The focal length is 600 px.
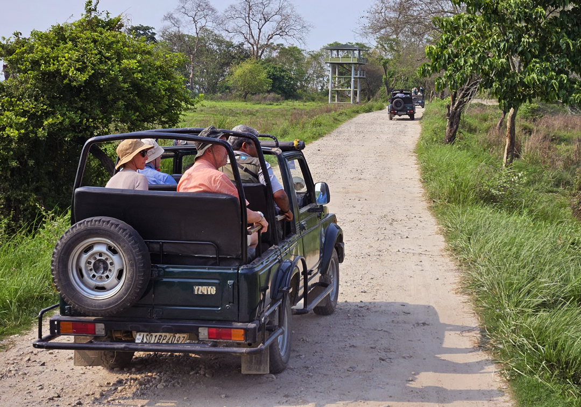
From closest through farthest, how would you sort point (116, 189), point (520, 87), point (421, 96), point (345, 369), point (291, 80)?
1. point (116, 189)
2. point (345, 369)
3. point (520, 87)
4. point (421, 96)
5. point (291, 80)

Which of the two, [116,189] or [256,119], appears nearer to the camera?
[116,189]

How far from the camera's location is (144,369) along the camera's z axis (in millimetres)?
4711

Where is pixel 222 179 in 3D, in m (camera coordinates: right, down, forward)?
(-0.46, -0.17, 4.12)

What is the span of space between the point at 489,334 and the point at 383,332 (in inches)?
39.7

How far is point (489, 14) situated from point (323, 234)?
7.35 m

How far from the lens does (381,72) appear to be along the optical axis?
78.9 meters

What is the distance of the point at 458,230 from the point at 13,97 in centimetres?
703

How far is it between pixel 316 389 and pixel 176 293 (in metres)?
1.31

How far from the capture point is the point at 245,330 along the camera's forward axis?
12.6ft

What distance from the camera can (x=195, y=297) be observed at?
3.94m

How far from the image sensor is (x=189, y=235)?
158 inches

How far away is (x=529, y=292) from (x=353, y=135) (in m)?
21.7

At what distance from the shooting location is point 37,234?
25.7 feet

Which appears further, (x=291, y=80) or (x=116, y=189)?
(x=291, y=80)

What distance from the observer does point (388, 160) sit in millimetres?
19656

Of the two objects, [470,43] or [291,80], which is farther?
[291,80]

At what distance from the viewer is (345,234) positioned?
408 inches

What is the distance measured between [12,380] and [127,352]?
0.87 m

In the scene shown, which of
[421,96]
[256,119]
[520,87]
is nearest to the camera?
[520,87]

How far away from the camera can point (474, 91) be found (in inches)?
692

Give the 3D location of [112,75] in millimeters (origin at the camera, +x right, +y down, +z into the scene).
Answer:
(-2524, -1808, 8484)

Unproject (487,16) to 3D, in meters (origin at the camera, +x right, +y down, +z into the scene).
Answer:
(3.75, -3.57, 11.41)
